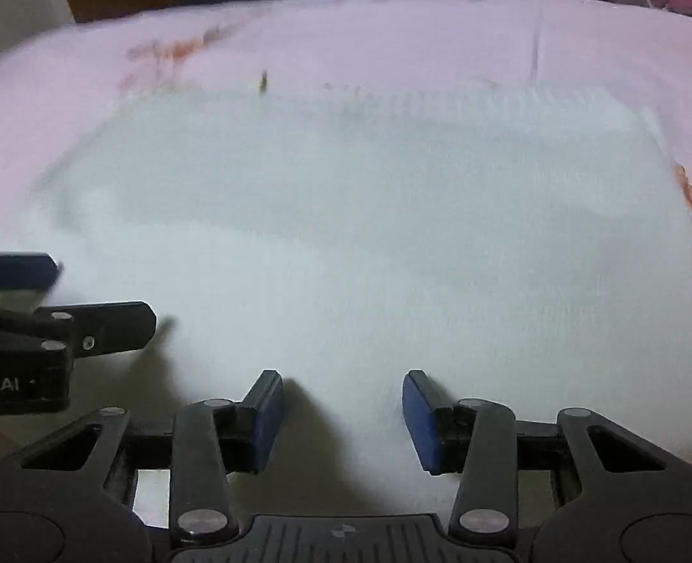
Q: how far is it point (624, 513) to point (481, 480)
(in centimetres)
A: 2.3 cm.
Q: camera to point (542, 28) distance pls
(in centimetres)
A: 34.6 cm.
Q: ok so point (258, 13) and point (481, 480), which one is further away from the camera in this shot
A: Point (258, 13).
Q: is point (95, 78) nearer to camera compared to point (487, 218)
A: No.
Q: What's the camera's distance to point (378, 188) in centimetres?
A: 23.9 cm.
